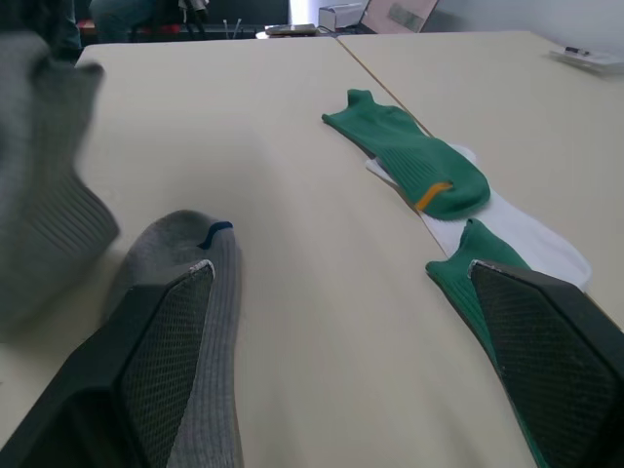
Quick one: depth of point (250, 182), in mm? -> ~318 millimeters
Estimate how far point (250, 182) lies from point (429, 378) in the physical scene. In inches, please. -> ~8.0 inches
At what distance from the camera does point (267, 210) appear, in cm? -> ~29.1 centimeters
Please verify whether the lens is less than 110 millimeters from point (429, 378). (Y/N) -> N
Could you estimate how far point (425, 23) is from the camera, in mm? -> ~1107 millimeters
